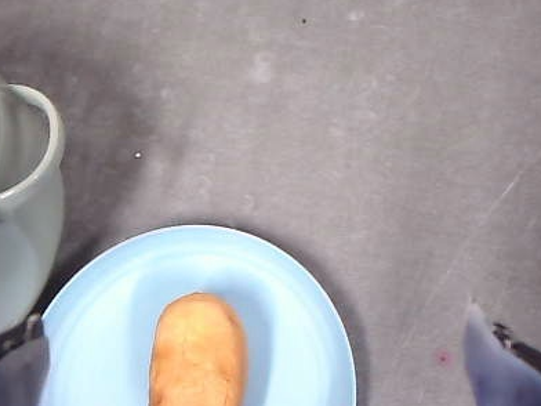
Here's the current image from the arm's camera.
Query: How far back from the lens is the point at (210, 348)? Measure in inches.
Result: About 13.4 in.
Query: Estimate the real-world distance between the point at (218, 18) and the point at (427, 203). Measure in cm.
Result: About 22.2 cm.
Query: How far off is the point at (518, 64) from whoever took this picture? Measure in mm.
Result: About 464 mm.
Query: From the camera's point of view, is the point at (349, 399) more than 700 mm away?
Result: No.
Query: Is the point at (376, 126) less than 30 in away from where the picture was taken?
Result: Yes.
